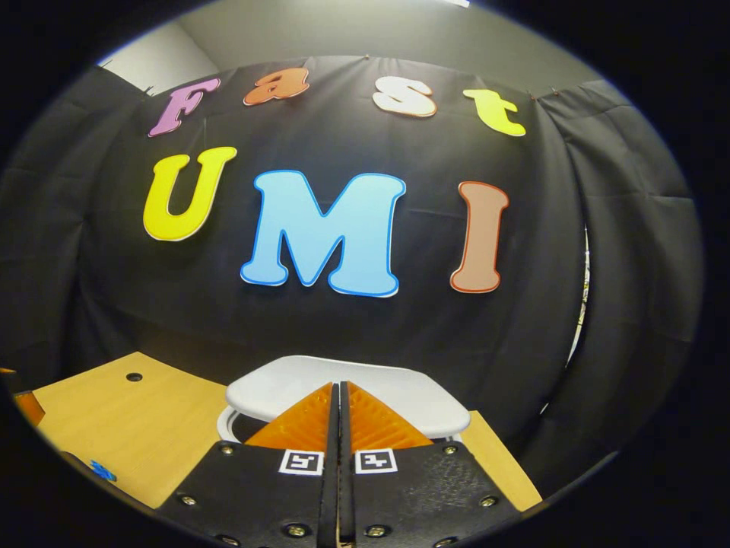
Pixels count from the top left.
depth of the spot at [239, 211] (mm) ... 486
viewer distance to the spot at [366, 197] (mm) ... 490
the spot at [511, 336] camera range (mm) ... 549
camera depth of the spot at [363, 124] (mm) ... 499
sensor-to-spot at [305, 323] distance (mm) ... 506
